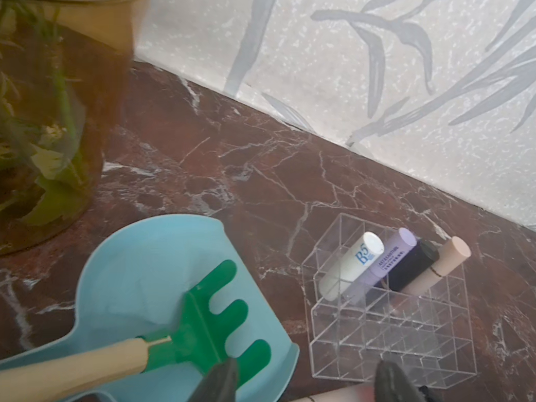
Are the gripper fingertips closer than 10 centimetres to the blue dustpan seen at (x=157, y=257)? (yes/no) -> no
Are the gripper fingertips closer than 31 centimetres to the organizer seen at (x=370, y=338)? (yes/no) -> yes
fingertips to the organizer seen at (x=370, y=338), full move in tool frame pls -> right by 5.7 centimetres, down by 16.1 centimetres, forward by 15.0 centimetres
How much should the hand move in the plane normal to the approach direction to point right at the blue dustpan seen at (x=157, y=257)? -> left by 11.0 centimetres, down by 7.4 centimetres
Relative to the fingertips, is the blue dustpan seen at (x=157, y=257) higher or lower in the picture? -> higher
